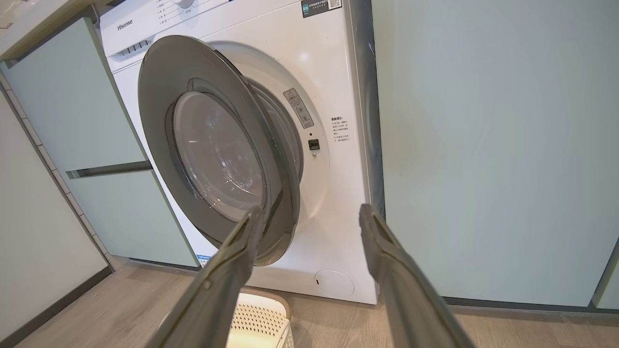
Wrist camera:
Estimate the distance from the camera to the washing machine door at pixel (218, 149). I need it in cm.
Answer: Approximately 60.8 centimeters.
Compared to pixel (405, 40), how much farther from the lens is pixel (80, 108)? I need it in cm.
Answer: About 30.6 centimeters further away.
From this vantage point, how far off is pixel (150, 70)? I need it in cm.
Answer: I'd estimate 47.8 centimeters.
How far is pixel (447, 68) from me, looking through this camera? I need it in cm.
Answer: Roughly 36.9 centimeters.
